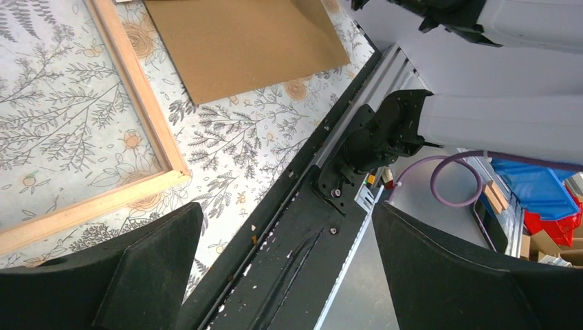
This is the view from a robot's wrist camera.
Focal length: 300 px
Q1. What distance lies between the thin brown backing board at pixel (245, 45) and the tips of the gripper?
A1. roughly 335 mm

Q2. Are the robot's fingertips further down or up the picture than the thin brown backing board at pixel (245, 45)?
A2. down

